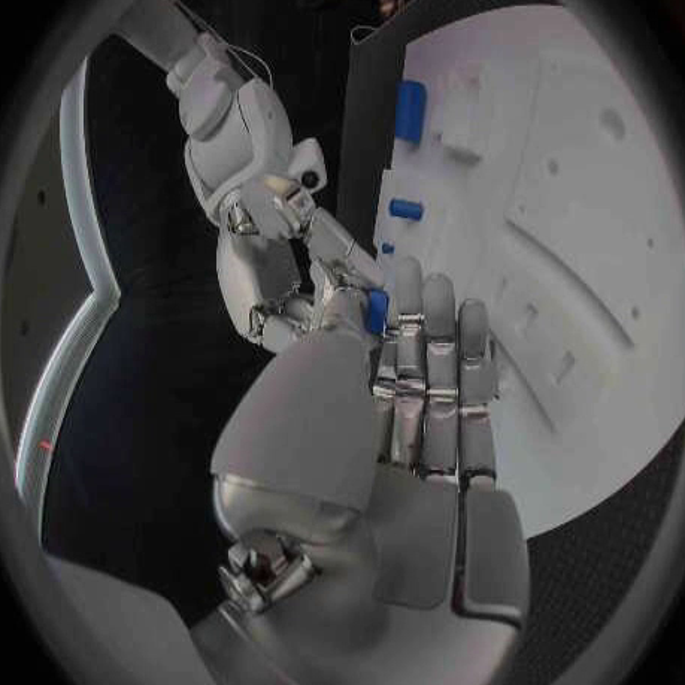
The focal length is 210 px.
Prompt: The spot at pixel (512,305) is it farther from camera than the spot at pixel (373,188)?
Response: Nope

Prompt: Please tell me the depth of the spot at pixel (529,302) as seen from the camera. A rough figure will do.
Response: 97 mm.

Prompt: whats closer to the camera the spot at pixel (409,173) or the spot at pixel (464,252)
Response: The spot at pixel (464,252), it seems.

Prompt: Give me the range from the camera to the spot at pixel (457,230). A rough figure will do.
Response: Roughly 159 mm.

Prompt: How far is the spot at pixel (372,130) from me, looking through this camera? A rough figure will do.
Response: 299 mm from the camera.

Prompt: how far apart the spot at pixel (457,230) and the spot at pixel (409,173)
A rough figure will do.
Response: My estimate is 106 mm.

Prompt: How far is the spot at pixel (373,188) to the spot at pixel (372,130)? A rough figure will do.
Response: Estimated: 98 mm.

